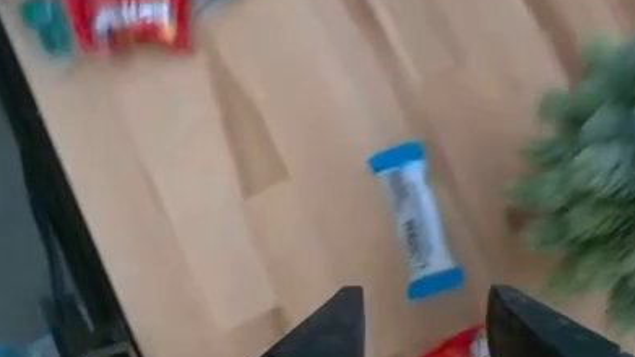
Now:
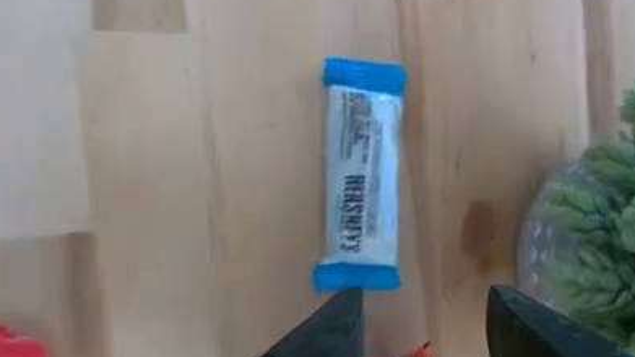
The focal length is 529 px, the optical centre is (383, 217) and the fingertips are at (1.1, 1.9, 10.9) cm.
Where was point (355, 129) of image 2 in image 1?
[399, 192]
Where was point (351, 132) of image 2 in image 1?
[397, 195]
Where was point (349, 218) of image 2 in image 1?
[414, 248]
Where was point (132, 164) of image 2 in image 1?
[286, 262]
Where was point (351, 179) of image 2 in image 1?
[407, 223]
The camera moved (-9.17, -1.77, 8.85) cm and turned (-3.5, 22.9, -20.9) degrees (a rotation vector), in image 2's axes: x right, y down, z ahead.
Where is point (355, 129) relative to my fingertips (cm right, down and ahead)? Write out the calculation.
Match in image 1: (399, 192)
Lens distortion: small
Corrected for the turn = (399, 192) rotated by (3.5, -22.9, 20.9) degrees = (198, 124)
Shift in x = 198 - 355 = -157 px
Pixels from centre = 198 - 383 = -185 px
Depth = (focal length · move right - pixels from centre · move ahead) / shift = (529 · (-9.17) - (-185) · 8.85) / (-157) = (-4850.93 - (-1637.25)) / (-157) = -3213.68 / (-157) = 20.5 cm
Right of the camera = (x - centre x) · depth / focal length = (355 - 383) · 20.5 / 529 = -1.1 cm
Down from the camera = (y - centre y) · depth / focal length = (129 - 217) · 20.5 / 529 = -3.4 cm
From the fingertips = (right, down, depth) - fingertips = (-1.1, -3.4, 20.5) - (1.1, 1.9, 10.9) = (-2.2, -5.3, 9.6) cm
Would the fingertips close on that exact spot? no
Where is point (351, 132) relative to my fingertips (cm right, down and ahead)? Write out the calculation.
Match in image 1: (397, 195)
Lens distortion: small
Corrected for the turn = (397, 195) rotated by (3.5, -22.9, 20.9) degrees = (195, 127)
Shift in x = 195 - 351 = -156 px
Pixels from centre = 195 - 383 = -188 px
Depth = (focal length · move right - pixels from centre · move ahead) / shift = (529 · (-9.17) - (-188) · 8.85) / (-156) = (-4850.93 - (-1663.8)) / (-156) = -3187.13 / (-156) = 20.4 cm
Right of the camera = (x - centre x) · depth / focal length = (351 - 383) · 20.4 / 529 = -1.2 cm
Down from the camera = (y - centre y) · depth / focal length = (132 - 217) · 20.4 / 529 = -3.3 cm
From the fingertips = (right, down, depth) - fingertips = (-1.2, -3.3, 20.4) - (1.1, 1.9, 10.9) = (-2.3, -5.2, 9.5) cm
Would the fingertips close on that exact spot? no
